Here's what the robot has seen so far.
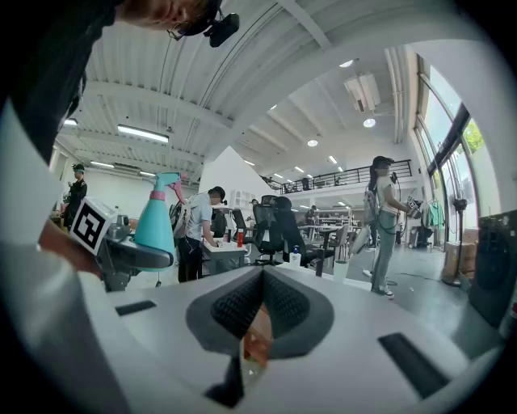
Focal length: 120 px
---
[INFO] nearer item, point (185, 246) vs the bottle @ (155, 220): The bottle @ (155, 220)
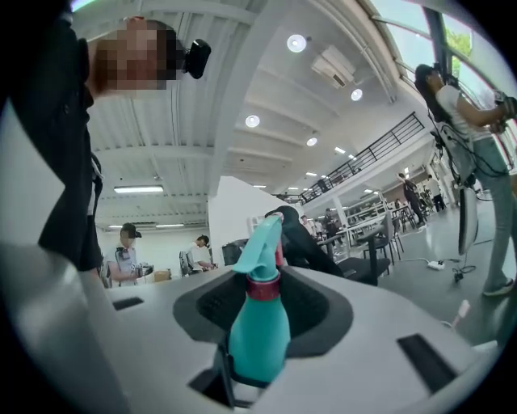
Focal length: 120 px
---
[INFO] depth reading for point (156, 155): 5.1 feet
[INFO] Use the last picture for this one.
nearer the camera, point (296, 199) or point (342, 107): Point (342, 107)
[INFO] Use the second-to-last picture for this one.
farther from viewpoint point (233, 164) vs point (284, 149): Point (284, 149)
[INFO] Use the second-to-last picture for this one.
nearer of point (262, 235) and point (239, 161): Point (262, 235)
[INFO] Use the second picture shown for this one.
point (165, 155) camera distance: 5.3 feet
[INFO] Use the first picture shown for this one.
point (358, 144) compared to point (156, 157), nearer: Point (156, 157)
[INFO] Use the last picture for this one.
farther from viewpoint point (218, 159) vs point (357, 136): Point (357, 136)
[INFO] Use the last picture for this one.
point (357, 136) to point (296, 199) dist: 16.3 feet
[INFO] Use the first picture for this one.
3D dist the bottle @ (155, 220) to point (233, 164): 15.1 feet
